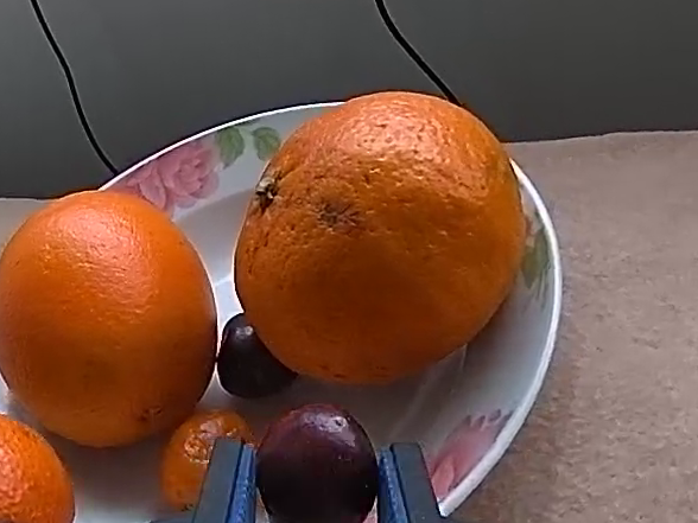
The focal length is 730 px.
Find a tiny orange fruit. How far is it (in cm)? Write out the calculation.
Pixel: (186, 452)
Edge pixels: (161, 491), (235, 412)
Size in the image = sqrt((235 - 161)^2 + (491 - 412)^2) = 108 px
Real size ≈ 2.7 cm
Distance = focal length * real size / size in the image = 730 * 2.7 / 108 = 18.3 cm
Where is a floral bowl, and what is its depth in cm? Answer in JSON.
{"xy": [464, 409], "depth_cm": 15.9}
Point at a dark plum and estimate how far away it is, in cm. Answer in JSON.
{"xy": [318, 473], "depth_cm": 11.6}
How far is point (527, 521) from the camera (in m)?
0.158
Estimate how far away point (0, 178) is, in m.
0.561
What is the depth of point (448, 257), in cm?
14.5
